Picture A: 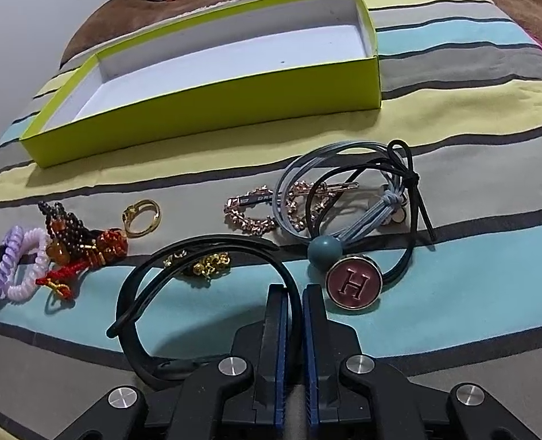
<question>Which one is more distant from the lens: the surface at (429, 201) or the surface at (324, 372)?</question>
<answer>surface at (429, 201)</answer>
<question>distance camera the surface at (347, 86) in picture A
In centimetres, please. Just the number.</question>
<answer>17.6</answer>
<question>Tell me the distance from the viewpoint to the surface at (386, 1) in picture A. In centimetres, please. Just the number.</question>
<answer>28.8</answer>
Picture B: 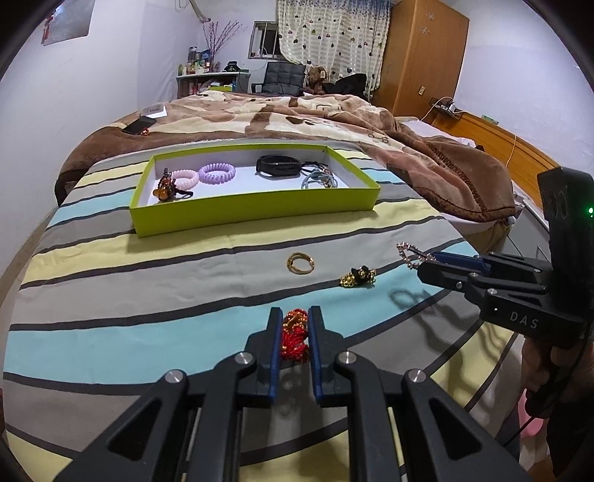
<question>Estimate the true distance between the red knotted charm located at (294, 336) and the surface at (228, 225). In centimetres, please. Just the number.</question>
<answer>13.6</answer>
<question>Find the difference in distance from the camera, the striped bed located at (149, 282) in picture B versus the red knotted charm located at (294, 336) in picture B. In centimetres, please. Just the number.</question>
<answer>3.5</answer>
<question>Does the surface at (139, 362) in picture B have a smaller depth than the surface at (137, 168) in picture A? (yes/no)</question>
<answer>yes</answer>
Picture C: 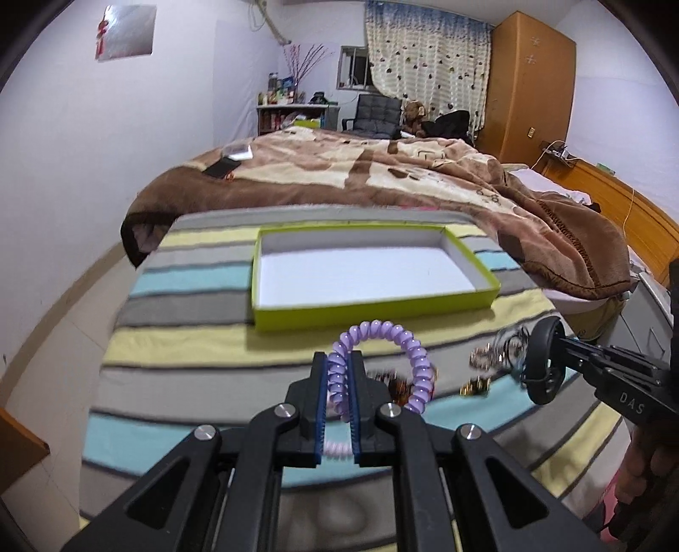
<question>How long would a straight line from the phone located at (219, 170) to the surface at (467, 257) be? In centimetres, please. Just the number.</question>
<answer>79.1</answer>
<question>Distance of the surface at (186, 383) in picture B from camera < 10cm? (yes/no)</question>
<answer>yes</answer>
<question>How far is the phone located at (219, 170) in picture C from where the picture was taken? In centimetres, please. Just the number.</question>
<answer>74.2</answer>
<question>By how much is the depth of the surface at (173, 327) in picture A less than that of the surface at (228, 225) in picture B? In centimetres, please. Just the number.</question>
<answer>7.7</answer>
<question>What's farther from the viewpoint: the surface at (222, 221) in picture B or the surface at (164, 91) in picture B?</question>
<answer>surface at (164, 91) in picture B</answer>
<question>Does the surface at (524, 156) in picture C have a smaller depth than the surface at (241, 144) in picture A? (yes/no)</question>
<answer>no</answer>
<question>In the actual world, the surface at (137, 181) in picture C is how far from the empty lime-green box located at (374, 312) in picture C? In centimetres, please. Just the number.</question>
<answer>161.4</answer>
